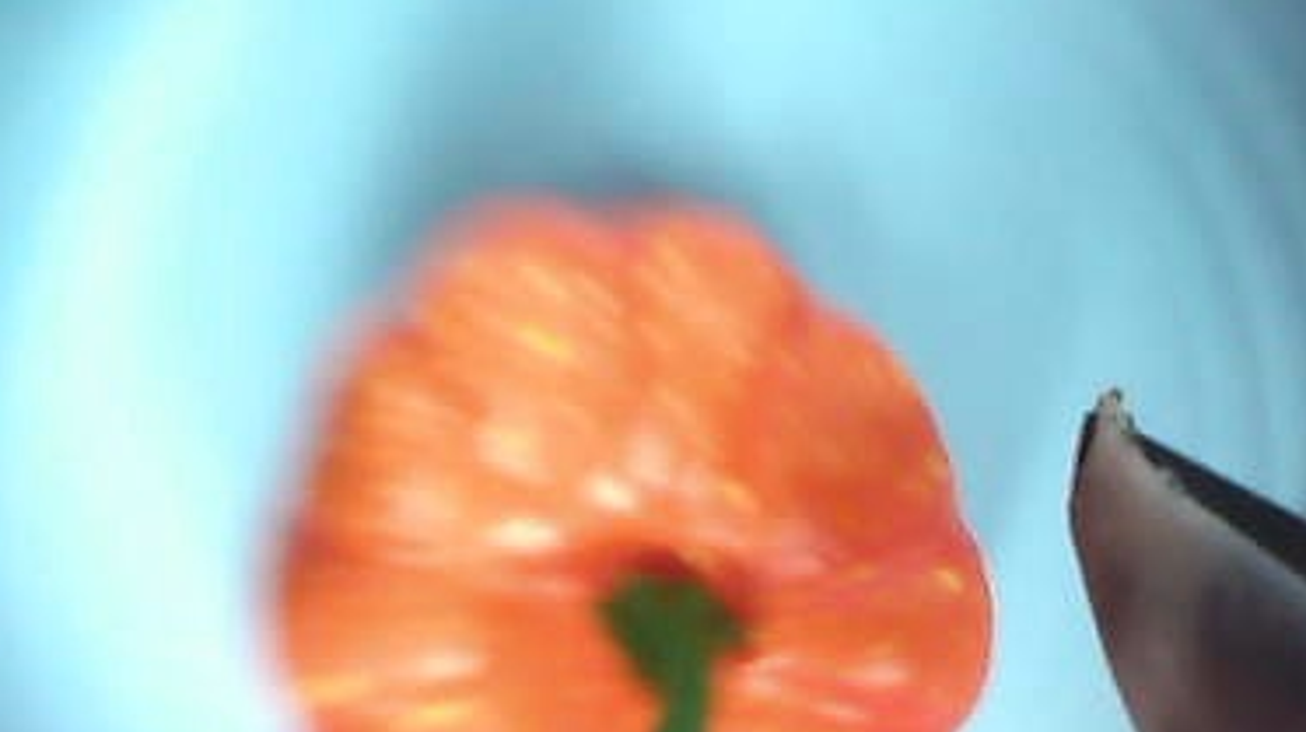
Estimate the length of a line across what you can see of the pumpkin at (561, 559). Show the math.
Real span ≈ 6.9 cm
Edge pixels: (300, 503), (988, 653)
Span in the image = √((988 - 300)² + (653 - 503)²) = 704 px
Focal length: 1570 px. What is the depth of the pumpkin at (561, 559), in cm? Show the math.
Depth = focal length × real span / span in the image = 1570 × 6.9 / 704 = 15.4 cm
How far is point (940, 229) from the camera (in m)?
0.21
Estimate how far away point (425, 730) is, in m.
0.15
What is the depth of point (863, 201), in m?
0.21
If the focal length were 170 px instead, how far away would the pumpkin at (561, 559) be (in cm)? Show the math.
Depth = focal length × real span / span in the image = 170 × 6.9 / 704 = 1.7 cm
